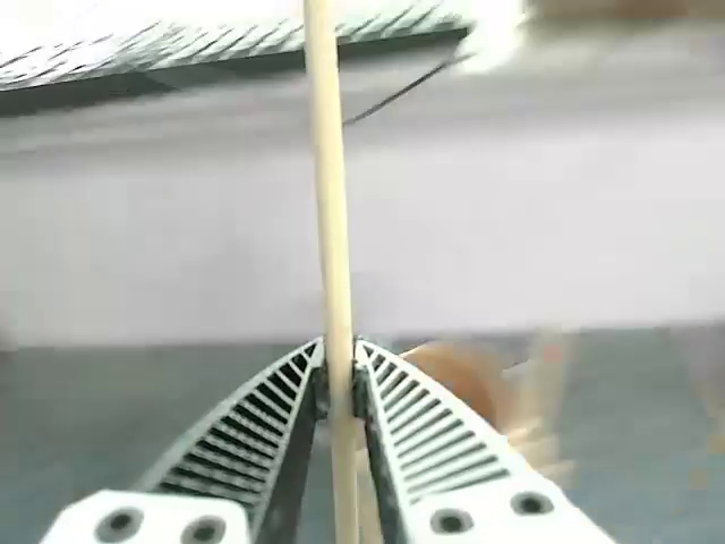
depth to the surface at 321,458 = 0.429m
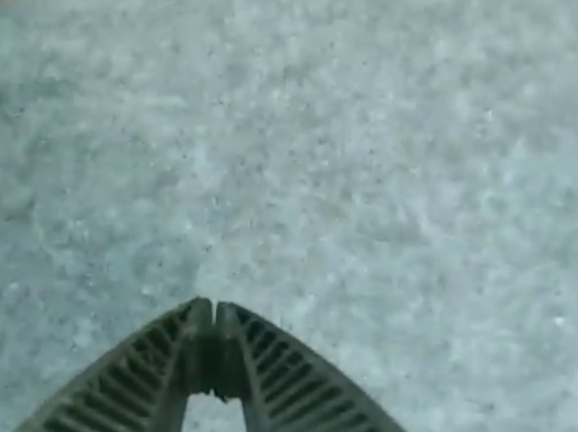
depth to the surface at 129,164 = 0.188m
